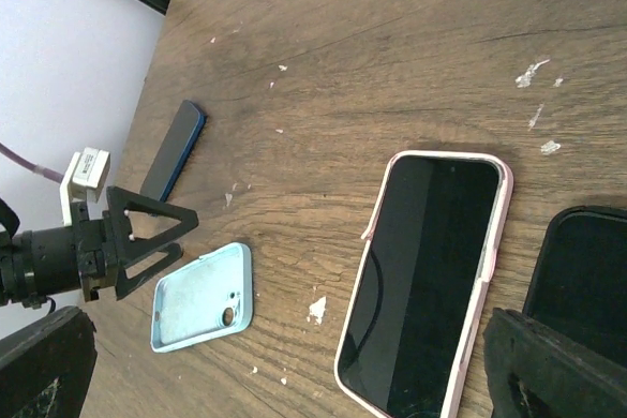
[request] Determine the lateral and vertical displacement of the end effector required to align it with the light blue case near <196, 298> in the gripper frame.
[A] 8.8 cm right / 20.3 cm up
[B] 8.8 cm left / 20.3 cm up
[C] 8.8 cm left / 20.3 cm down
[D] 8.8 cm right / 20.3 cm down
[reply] [C]
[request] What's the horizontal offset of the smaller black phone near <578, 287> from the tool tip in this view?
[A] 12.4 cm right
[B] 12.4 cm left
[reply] [A]
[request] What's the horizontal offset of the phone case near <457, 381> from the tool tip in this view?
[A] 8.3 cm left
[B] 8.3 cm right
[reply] [B]
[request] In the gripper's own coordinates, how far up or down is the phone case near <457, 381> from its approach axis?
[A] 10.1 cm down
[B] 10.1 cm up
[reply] [A]
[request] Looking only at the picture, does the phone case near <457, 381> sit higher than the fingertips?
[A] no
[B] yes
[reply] [A]
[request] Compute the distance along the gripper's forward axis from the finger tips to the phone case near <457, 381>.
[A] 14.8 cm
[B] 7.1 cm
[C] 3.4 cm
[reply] [B]
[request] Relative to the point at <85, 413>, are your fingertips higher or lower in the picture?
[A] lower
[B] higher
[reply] [B]
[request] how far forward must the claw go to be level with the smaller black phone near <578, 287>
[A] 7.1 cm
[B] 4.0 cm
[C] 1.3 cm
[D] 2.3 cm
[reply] [A]
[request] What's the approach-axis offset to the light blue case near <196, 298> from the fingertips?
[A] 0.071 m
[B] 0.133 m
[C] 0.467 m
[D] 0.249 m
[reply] [D]
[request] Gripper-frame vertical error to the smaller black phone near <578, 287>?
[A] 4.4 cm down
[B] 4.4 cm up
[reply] [A]
